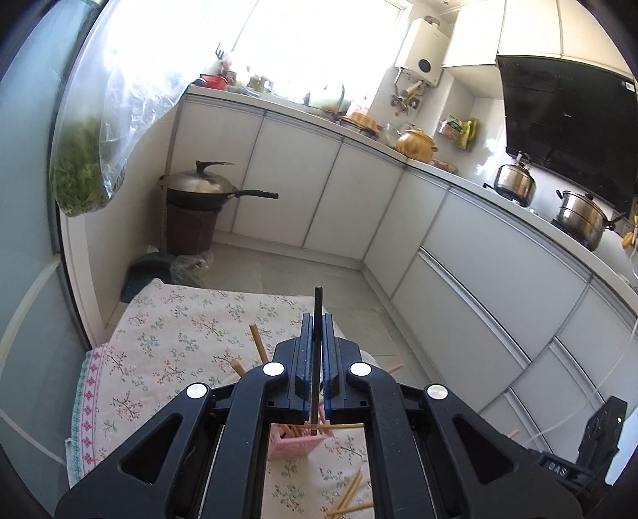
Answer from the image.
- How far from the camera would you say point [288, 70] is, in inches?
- about 52.4 inches
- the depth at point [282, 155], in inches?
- about 43.3 inches
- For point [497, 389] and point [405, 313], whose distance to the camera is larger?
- point [405, 313]
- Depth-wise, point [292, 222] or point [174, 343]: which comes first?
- point [174, 343]
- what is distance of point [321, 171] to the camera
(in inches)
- about 46.8 inches
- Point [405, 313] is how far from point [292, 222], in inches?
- about 29.4 inches
